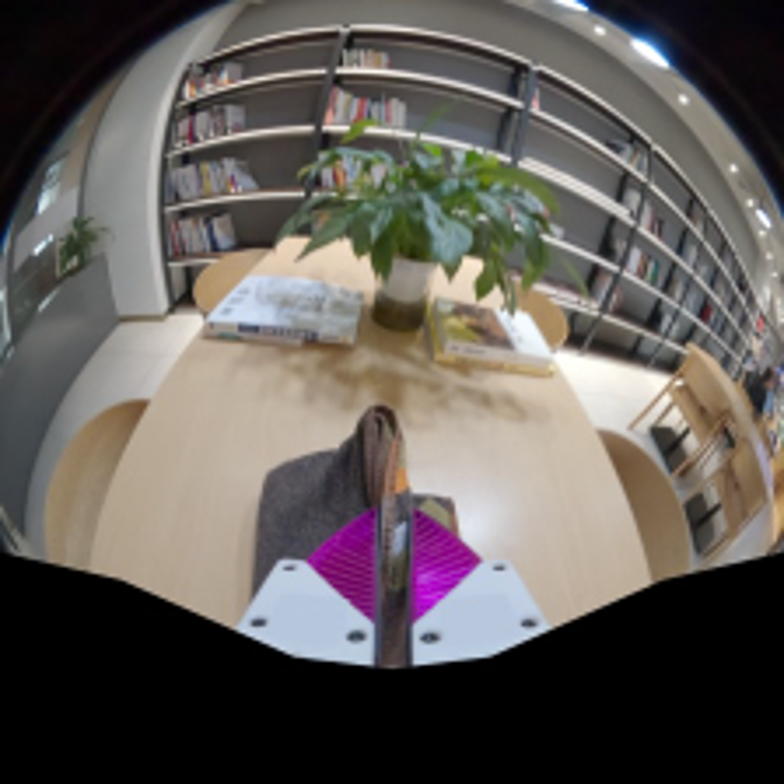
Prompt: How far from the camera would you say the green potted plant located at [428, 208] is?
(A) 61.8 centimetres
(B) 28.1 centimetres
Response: B

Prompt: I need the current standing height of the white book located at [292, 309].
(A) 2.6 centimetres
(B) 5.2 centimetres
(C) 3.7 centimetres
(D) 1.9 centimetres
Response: C

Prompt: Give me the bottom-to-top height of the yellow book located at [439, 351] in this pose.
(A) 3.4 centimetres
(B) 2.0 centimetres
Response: B

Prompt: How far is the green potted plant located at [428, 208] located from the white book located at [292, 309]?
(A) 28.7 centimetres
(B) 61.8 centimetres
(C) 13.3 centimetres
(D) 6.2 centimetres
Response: A

